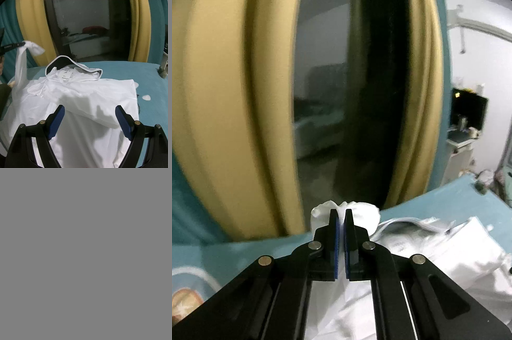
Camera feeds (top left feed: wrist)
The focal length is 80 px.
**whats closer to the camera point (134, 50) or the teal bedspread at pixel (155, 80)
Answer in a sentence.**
Of point (134, 50) and the teal bedspread at pixel (155, 80), nearest the camera position is the teal bedspread at pixel (155, 80).

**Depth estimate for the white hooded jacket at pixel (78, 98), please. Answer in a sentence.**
The white hooded jacket at pixel (78, 98) sits 26 centimeters from the camera.

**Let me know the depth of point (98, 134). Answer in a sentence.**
From the viewpoint of this photo, point (98, 134) is 16 centimeters away.

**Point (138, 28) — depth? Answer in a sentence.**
In camera coordinates, point (138, 28) has a depth of 41 centimeters.

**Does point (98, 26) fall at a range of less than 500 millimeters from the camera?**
nope

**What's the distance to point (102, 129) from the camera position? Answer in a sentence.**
Point (102, 129) has a depth from the camera of 17 centimeters.

